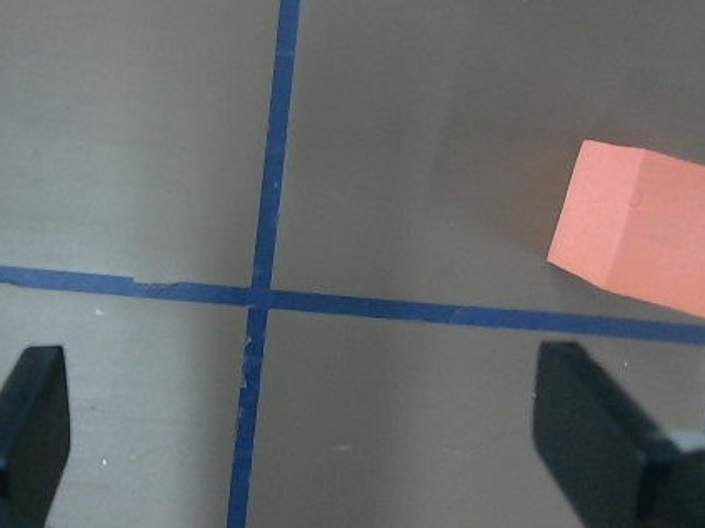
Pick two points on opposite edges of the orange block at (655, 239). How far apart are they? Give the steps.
Actual span: about 6.1 cm
Endpoints: (639, 299), (678, 160)
Span in pixels = sqrt((678 - 639)^2 + (299 - 160)^2) = 144 px
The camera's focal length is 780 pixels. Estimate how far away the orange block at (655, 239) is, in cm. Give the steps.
Depth = focal length * actual span / span in pixels = 780 * 6.1 / 144 = 33.0 cm
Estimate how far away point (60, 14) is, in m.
0.376
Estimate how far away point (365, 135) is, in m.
0.383
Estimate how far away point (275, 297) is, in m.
0.391
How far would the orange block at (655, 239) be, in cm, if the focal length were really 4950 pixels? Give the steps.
Depth = focal length * actual span / span in pixels = 4950 * 6.1 / 144 = 209.7 cm
